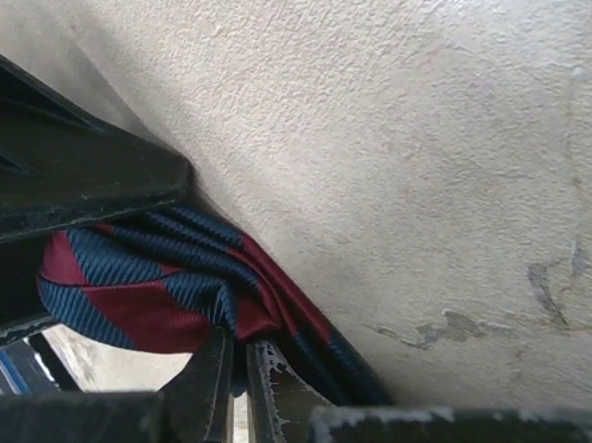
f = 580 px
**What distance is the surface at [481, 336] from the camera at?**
11.0 centimetres

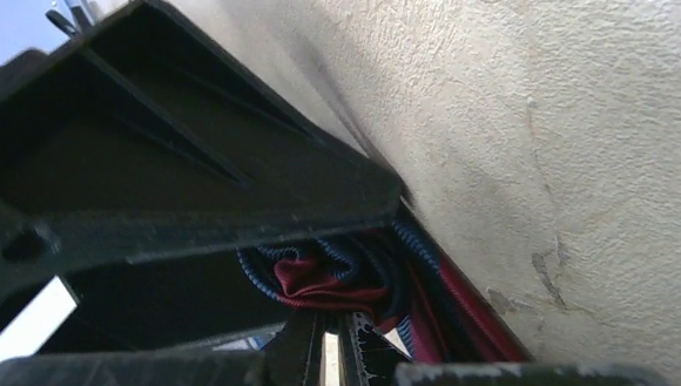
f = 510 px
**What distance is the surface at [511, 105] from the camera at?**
8.7 centimetres

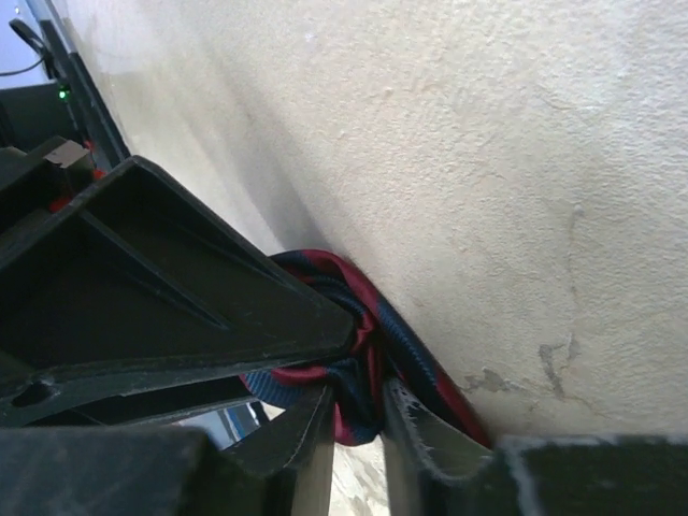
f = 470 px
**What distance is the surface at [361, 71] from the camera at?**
11.5 centimetres

